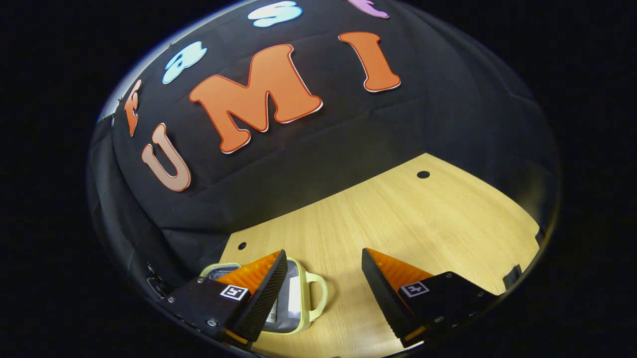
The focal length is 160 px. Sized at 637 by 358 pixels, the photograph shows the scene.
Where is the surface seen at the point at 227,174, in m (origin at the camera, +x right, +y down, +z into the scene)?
(-0.332, -0.038, 0.495)

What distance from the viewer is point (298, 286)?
0.336m

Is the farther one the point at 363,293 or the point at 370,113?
the point at 370,113

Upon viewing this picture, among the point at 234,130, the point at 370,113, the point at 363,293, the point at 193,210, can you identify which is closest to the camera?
the point at 363,293

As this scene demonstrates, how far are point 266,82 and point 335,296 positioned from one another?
67.6 centimetres

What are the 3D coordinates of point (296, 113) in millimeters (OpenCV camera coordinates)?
(-71, -235, 423)

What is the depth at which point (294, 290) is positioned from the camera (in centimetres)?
32.7

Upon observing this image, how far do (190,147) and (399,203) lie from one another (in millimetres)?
757

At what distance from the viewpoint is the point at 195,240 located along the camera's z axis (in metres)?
0.518

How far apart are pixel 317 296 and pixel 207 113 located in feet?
2.210

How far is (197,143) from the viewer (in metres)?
0.399

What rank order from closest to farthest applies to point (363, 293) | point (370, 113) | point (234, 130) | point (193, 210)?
point (363, 293) → point (234, 130) → point (370, 113) → point (193, 210)

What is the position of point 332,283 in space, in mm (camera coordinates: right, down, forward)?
(33, 297, 339)

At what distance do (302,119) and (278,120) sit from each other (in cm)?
7.3

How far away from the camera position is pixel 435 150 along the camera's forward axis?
24.02 inches

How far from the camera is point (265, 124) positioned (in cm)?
42.3

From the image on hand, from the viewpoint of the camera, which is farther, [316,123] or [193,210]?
[193,210]

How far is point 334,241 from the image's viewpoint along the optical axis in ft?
1.534

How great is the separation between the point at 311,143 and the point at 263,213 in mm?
395

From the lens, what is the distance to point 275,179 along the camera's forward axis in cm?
55.5

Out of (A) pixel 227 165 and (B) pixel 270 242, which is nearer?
(A) pixel 227 165

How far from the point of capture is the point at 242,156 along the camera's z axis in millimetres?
471

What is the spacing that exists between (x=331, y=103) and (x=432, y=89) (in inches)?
17.89
